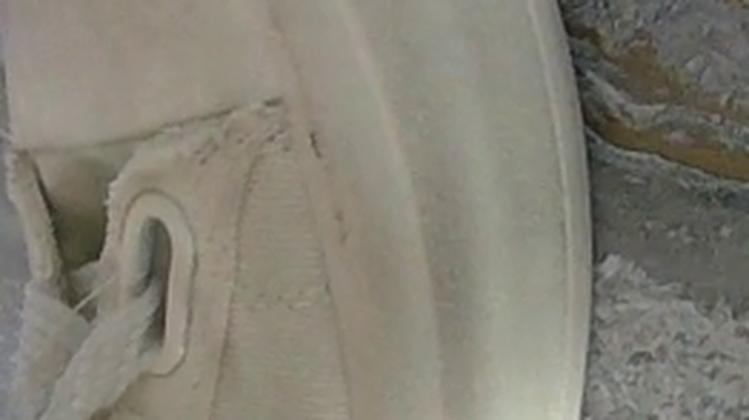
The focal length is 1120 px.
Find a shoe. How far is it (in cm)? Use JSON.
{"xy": [295, 172], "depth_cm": 13.0}
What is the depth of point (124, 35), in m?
0.136
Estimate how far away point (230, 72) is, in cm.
12.9
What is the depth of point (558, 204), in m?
0.145
